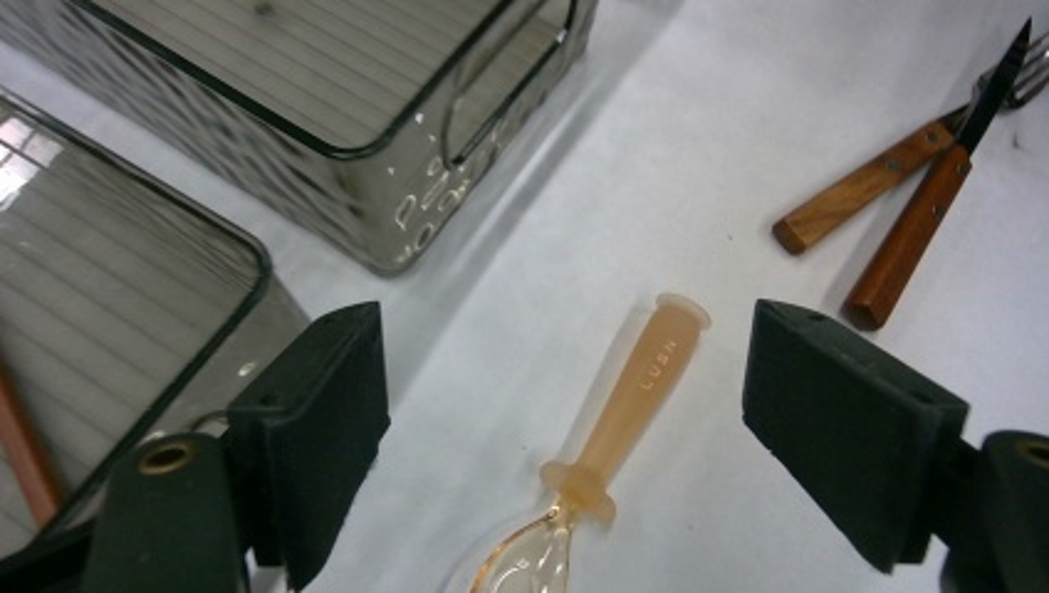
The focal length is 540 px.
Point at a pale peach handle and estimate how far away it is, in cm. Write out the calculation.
Location: (669, 339)
Opposite edges: (572, 503), (675, 297)
Size in pixels = sqrt((675 - 572)^2 + (503 - 297)^2) = 230 px
True size ≈ 8.3 cm
Distance = focal length * true size / size in pixels = 540 * 8.3 / 230 = 19.5 cm
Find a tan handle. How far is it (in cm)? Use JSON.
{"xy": [817, 216], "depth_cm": 21.4}
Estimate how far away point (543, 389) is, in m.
0.189
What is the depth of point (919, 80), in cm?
26.3
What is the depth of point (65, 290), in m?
0.185
